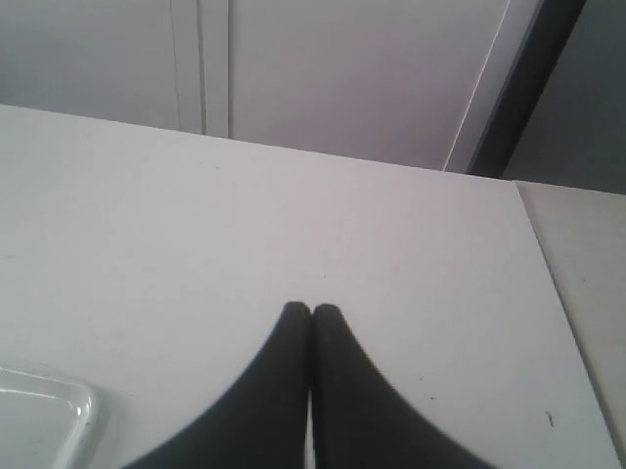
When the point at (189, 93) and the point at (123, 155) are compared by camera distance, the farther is the point at (189, 93).
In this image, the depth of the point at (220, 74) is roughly 105.0 cm.
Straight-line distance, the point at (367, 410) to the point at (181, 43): 105.2 cm.
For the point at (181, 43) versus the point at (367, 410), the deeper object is the point at (181, 43).
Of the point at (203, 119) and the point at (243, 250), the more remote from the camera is the point at (203, 119).
